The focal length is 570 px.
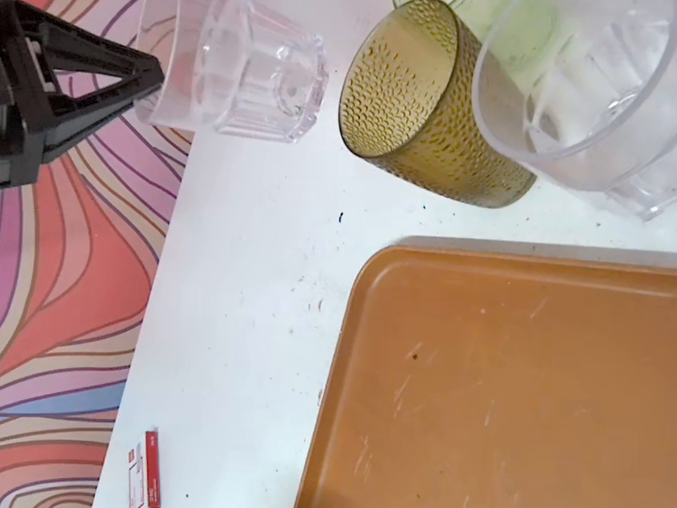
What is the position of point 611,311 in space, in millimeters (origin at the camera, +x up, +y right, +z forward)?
(-26, 128, 254)

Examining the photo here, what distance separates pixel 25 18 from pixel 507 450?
0.316 meters

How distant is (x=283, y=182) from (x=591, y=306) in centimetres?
31.1

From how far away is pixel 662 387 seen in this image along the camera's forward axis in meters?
0.227

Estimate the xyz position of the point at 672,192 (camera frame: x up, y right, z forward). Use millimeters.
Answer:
(24, 145, 236)

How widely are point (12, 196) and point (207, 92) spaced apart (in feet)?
1.342

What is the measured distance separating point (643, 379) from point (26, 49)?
32.4 cm

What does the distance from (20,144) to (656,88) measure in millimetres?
288

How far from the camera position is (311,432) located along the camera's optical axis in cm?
38.9

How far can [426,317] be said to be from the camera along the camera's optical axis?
337 mm

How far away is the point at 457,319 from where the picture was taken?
31.9 cm

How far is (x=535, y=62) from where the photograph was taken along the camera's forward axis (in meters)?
0.253

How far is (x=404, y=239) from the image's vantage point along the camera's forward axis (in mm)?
376

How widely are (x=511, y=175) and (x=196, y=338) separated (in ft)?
1.172

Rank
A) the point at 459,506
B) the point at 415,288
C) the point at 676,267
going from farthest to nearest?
the point at 415,288
the point at 459,506
the point at 676,267

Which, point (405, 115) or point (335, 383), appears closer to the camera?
point (405, 115)

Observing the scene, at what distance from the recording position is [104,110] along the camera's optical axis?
31.8cm

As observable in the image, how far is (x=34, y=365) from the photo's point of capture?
2.110 ft

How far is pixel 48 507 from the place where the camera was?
651mm

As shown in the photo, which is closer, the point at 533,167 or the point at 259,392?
the point at 533,167

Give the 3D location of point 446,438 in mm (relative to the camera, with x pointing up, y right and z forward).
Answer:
(-95, 60, 302)

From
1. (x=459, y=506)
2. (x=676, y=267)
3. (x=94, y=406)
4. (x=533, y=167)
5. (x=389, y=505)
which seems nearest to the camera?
(x=533, y=167)

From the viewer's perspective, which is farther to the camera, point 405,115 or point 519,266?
point 519,266
